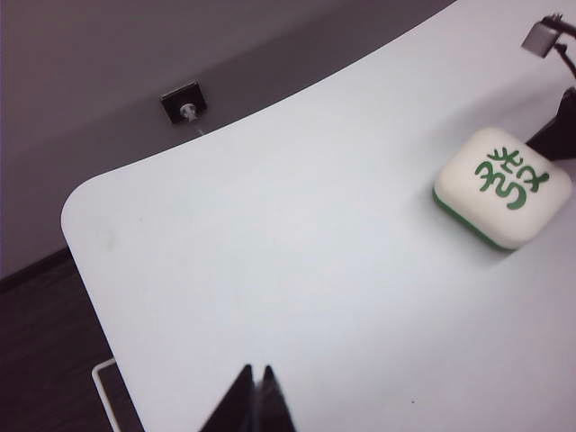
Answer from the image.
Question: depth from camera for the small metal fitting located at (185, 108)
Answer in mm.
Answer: Roughly 891 millimetres

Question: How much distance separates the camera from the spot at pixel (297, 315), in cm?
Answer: Roughly 39.1 centimetres

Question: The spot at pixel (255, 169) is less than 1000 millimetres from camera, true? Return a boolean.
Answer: True

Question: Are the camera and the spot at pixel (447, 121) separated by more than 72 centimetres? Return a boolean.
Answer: False

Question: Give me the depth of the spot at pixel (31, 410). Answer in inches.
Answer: Roughly 38.8 inches

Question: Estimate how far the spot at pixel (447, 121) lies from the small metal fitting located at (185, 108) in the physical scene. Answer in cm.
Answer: Roughly 60.3 centimetres

